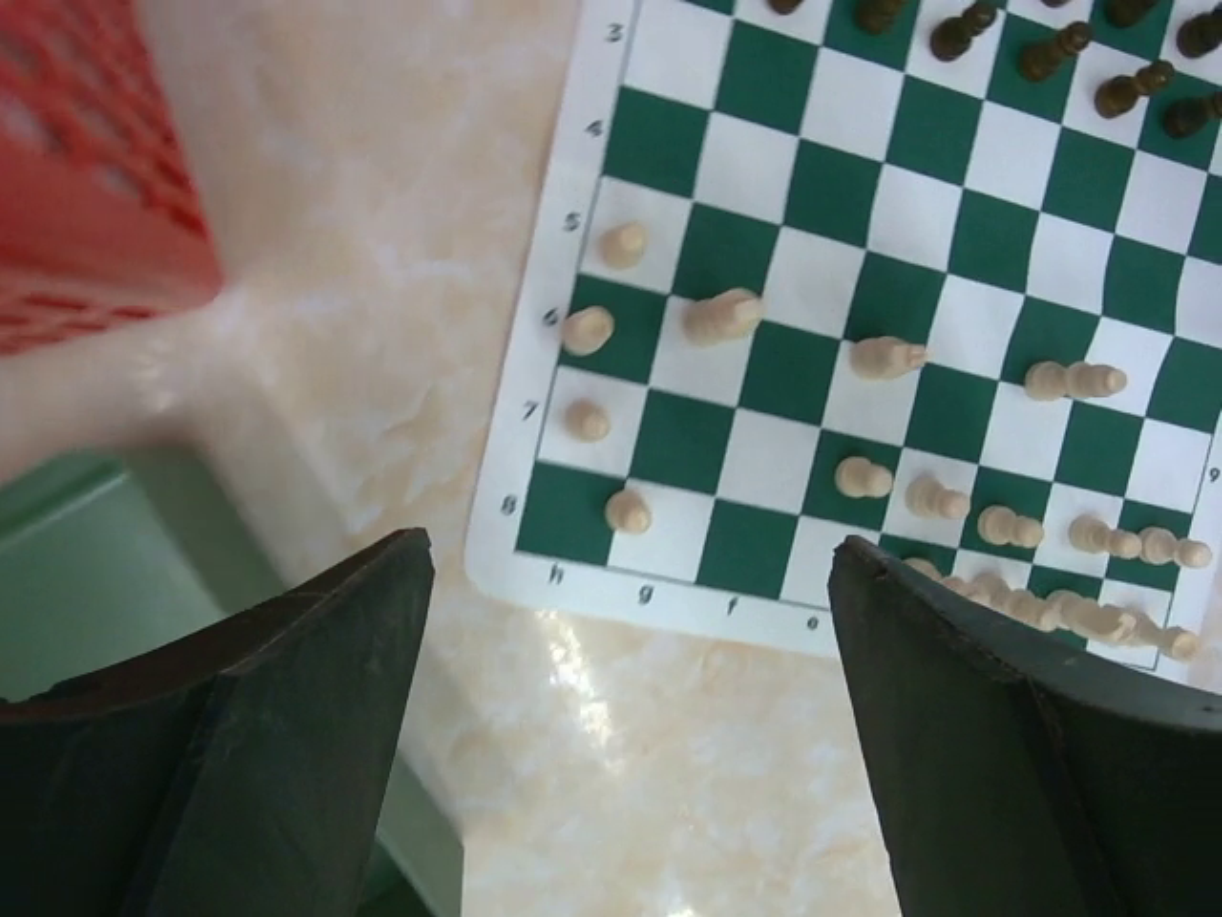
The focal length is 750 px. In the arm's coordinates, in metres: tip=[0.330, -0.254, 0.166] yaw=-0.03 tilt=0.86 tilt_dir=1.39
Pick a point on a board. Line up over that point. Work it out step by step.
Board: pixel (957, 209)
Where the gripper would land: (566, 501)
Gap right in the image ≈ 0.162 m
Gap up in the image ≈ 0.120 m
Image right, in the arm's axes = (cos(yaw), sin(yaw)) = (cos(-0.03), sin(-0.03)) = (1.000, -0.030)
Image up, in the arm's axes = (-sin(yaw), cos(yaw)) = (0.030, 1.000)
Move = gap right × image right + gap up × image up = 0.162 × (1.000, -0.030) + 0.120 × (0.030, 1.000) = (0.166, 0.115) m
New position = tip + move = (0.330, -0.254) + (0.166, 0.115) = (0.496, -0.139) m
Length of the move = √(0.166² + 0.115²) = 0.202 m
Lined up to begin with (within 0.02 m)? 0.202 ≥ 0.02, so no
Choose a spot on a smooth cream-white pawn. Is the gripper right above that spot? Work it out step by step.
Smooth cream-white pawn: pixel (1051, 381)
Where the gripper would land: (566, 501)
Gap right in the image ≈ 0.200 m
Gap up in the image ≈ 0.049 m
Image right, in the arm's axes = (cos(yaw), sin(yaw)) = (cos(-0.03), sin(-0.03)) = (1.000, -0.030)
Image up, in the arm's axes = (-sin(yaw), cos(yaw)) = (0.030, 1.000)
Move = gap right × image right + gap up × image up = 0.200 × (1.000, -0.030) + 0.049 × (0.030, 1.000) = (0.201, 0.043) m
New position = tip + move = (0.330, -0.254) + (0.201, 0.043) = (0.531, -0.211) m
Length of the move = √(0.201² + 0.043²) = 0.206 m
Lined up (within 0.02 m)? 0.206 ≥ 0.02, so no
